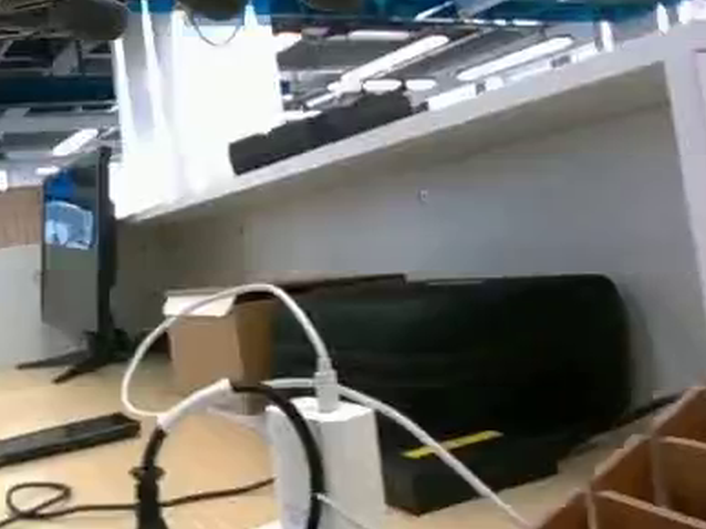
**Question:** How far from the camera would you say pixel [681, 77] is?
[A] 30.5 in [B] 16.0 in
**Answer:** B

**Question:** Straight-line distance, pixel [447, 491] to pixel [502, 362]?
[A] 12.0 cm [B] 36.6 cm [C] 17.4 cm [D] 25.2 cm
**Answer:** A

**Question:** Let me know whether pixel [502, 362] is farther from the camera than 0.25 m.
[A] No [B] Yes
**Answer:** B

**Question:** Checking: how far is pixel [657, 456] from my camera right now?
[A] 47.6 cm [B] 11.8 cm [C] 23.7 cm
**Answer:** C

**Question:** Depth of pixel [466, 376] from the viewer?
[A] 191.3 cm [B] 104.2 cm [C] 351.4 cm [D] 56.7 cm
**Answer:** D

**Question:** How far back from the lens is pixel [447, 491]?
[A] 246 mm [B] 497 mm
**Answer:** B

